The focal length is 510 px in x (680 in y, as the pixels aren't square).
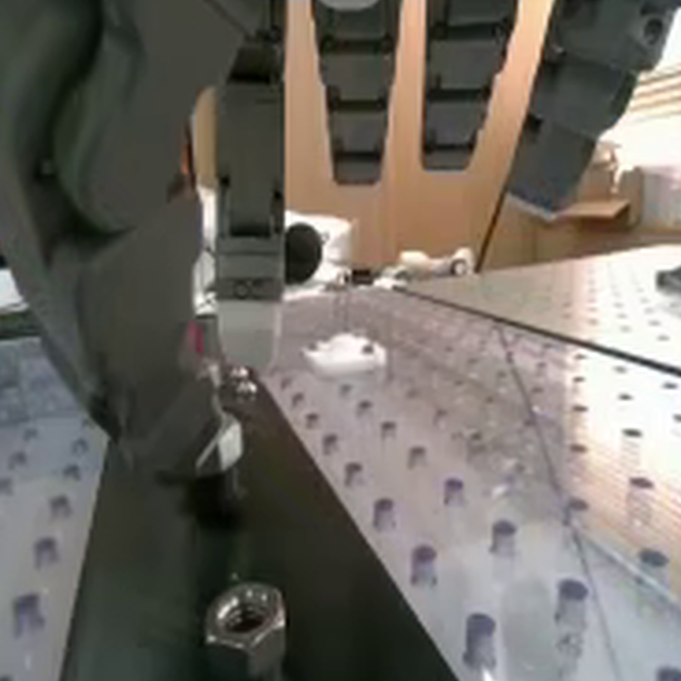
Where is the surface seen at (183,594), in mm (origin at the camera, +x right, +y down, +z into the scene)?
(-35, 43, 111)

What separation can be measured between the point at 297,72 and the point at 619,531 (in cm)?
273.1

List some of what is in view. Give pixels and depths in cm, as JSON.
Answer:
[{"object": "larger nut", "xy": [246, 619], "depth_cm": 8.7}]

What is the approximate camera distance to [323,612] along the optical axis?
10.4 cm

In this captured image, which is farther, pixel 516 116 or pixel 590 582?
pixel 516 116

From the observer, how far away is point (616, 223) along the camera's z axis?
112.64 inches

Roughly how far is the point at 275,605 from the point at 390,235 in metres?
2.96

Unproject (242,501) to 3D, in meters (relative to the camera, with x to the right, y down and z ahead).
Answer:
(-0.029, 0.035, 0.146)

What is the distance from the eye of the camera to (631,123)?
2.97 m

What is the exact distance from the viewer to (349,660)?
9.3 centimetres

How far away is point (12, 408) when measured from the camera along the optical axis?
26.8 centimetres

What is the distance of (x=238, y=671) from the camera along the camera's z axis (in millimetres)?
78

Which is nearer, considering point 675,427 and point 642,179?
point 675,427

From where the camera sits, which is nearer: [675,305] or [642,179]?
[675,305]

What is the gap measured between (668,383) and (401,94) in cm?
290.9

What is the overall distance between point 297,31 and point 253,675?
110.98 inches

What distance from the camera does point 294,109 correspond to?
263.8 cm

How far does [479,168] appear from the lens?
318.2 cm
